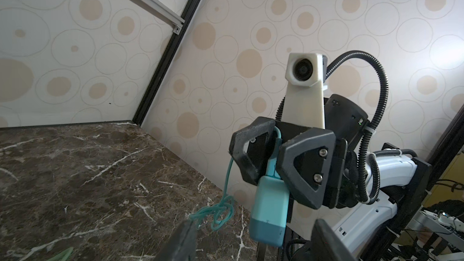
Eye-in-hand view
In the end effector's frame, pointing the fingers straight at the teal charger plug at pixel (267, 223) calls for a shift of 1.3 cm to the right and 5.1 cm down.
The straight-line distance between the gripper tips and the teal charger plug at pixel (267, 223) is 6.8 cm.
